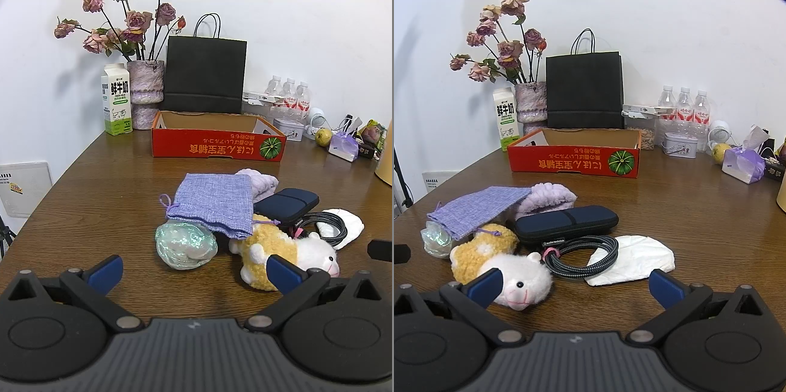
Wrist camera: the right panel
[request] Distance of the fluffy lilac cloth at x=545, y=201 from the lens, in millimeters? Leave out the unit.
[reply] 327
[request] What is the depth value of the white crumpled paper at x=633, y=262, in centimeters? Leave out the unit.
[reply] 24.8
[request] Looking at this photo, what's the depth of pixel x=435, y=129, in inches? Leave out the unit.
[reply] 38.5
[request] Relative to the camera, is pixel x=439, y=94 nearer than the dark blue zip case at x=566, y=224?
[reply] no
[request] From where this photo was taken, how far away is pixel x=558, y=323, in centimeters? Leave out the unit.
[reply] 19.2
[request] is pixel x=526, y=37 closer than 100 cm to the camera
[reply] yes
